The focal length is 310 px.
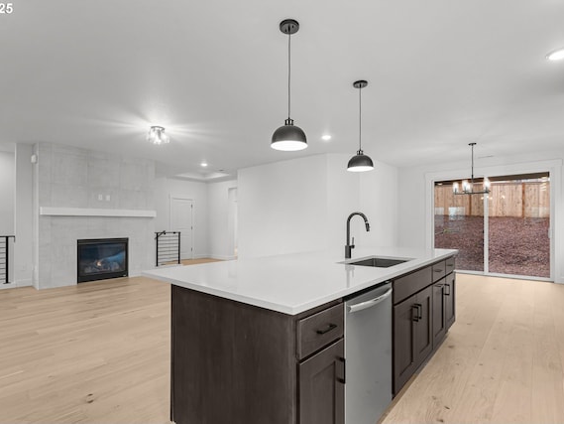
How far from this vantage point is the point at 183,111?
3.91 meters

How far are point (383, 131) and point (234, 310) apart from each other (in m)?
4.12

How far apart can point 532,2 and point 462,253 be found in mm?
6092

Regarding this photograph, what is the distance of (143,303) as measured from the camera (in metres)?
4.51

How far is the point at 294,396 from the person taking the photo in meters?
1.25

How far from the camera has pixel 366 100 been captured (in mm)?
3566

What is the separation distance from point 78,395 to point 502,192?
7634mm

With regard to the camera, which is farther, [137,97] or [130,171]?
[130,171]

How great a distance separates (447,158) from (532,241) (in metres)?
2.33

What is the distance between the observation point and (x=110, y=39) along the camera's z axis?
7.67ft

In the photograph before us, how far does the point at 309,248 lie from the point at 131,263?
12.4 ft

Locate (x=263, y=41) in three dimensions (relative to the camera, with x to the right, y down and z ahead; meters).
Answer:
(-0.14, -1.29, 2.37)

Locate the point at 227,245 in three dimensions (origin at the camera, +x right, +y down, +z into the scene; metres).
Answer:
(-1.75, 1.08, 10.05)

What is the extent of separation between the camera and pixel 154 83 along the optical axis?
3.11 metres

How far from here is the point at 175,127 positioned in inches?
181

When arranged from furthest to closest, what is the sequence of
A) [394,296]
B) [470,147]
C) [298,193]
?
[298,193] > [470,147] > [394,296]

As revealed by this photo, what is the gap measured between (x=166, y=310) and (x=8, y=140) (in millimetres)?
4210

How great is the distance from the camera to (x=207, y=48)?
2.48m

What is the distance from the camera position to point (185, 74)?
9.58 ft

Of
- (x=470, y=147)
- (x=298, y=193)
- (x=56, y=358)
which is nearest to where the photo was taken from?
(x=56, y=358)

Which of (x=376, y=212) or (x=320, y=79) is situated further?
(x=376, y=212)

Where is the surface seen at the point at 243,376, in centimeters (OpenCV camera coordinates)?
(-17, 74, 142)

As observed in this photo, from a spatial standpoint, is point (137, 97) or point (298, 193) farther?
point (298, 193)
